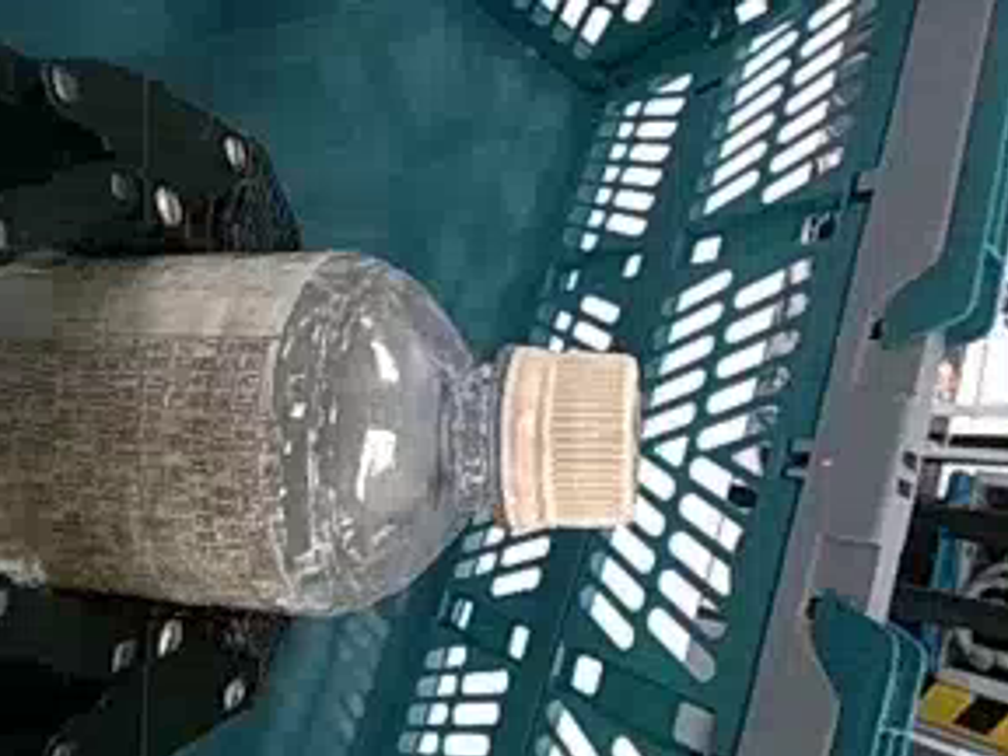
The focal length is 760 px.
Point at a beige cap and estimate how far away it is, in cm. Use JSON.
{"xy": [572, 439], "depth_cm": 13.7}
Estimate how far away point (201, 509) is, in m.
0.129
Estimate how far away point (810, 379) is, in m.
0.241
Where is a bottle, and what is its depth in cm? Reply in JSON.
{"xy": [372, 439], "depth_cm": 13.4}
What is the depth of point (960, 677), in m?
1.901
